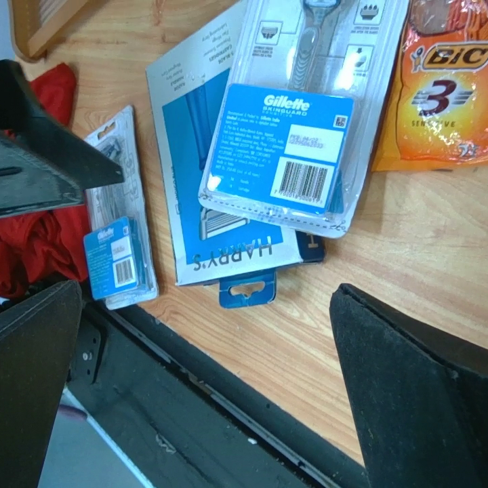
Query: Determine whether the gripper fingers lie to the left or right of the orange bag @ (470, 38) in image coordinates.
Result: Left
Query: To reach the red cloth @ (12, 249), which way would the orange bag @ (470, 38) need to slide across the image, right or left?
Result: Left
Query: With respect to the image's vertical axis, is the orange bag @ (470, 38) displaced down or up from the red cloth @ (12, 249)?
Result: Up
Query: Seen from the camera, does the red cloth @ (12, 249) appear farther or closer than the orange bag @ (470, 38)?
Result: Farther
